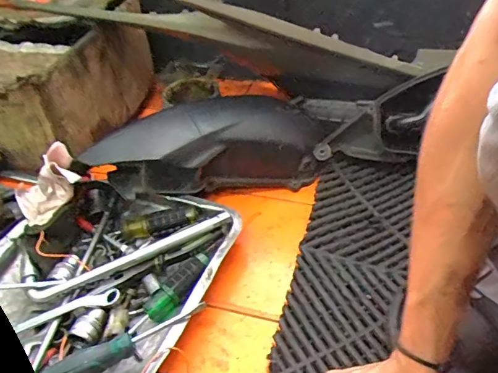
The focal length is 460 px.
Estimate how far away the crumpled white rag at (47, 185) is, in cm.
62.7
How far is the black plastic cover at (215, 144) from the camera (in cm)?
69.3
